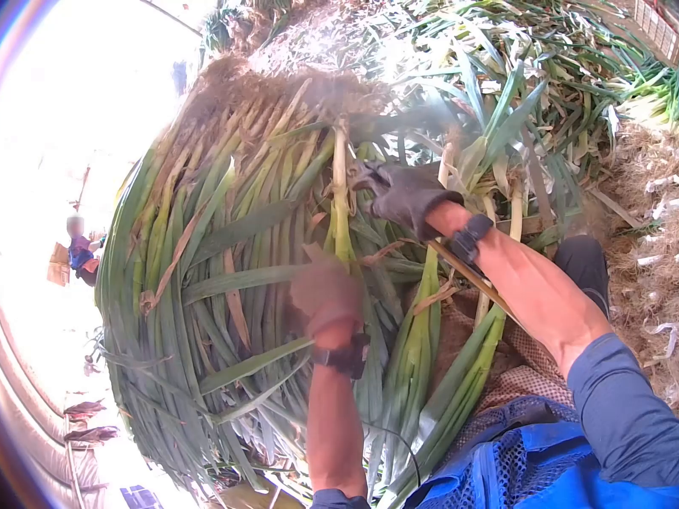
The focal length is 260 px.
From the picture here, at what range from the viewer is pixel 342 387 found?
0.982 feet

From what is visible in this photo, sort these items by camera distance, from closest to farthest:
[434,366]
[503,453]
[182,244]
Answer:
[503,453] < [182,244] < [434,366]

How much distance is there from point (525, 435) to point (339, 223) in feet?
1.410

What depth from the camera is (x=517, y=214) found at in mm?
453

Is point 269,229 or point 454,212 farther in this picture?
point 269,229

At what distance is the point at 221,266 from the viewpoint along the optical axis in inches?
16.06

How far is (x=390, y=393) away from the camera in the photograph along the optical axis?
431 millimetres

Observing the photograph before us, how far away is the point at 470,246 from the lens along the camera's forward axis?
258 millimetres

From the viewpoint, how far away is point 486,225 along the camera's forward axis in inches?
9.57

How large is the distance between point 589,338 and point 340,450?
0.308m

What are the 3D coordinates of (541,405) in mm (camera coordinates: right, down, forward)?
(274, 215, 233)

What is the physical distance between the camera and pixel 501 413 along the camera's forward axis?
0.977 ft

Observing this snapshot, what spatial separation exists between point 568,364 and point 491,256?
0.498 feet

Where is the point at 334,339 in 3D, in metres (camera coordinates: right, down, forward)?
(-0.008, 0.107, 0.318)

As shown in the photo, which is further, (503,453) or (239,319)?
(239,319)

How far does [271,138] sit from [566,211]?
2.772ft

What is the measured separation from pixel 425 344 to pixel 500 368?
0.179m

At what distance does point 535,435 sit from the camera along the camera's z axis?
184 millimetres

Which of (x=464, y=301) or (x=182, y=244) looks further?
(x=464, y=301)

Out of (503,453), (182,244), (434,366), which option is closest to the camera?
(503,453)

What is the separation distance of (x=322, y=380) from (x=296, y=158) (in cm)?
41.2

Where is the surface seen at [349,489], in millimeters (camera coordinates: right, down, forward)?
(-1, 292, 224)

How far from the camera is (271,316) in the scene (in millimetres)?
428
